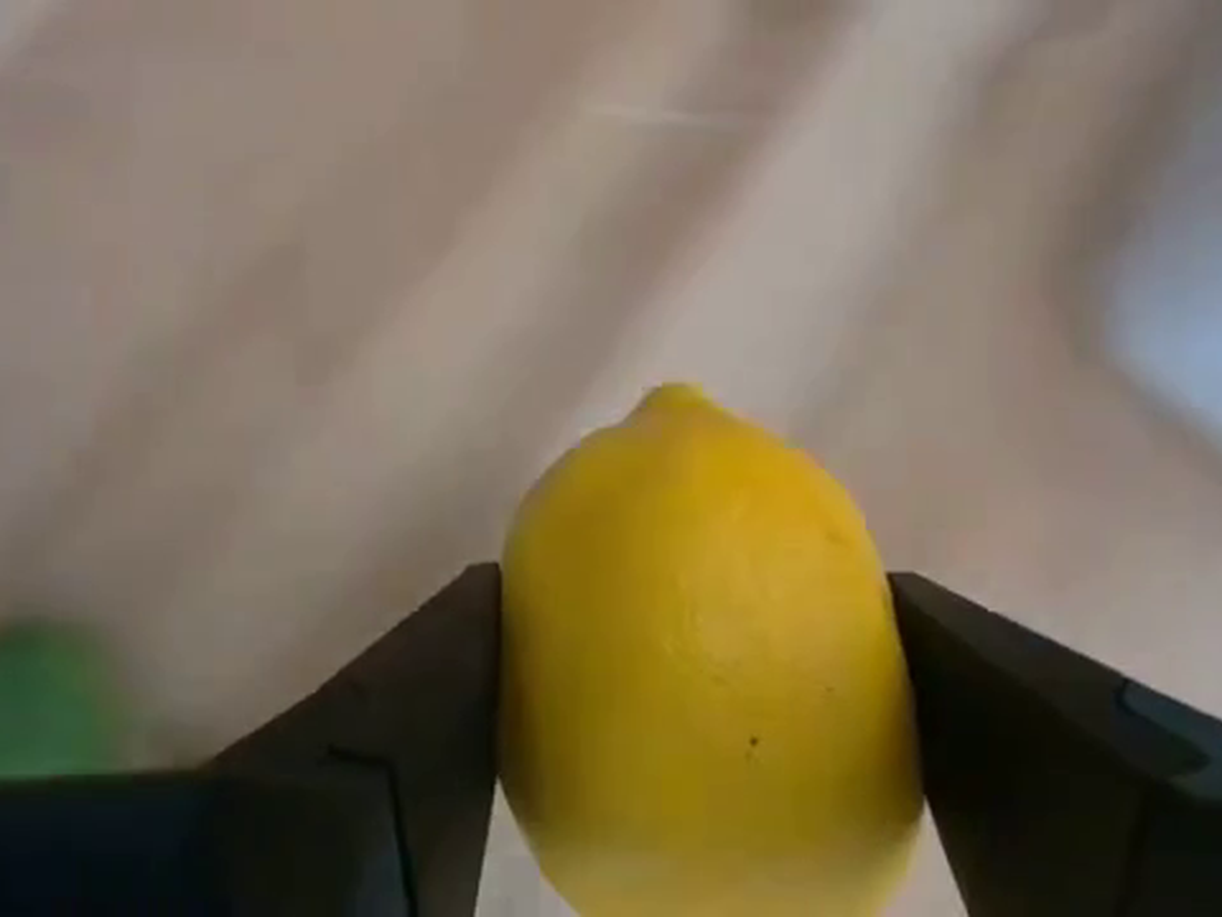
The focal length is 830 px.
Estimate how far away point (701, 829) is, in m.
0.08
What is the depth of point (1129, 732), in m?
0.07
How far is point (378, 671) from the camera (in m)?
0.07
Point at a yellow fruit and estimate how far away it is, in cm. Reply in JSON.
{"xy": [709, 737], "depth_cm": 7.9}
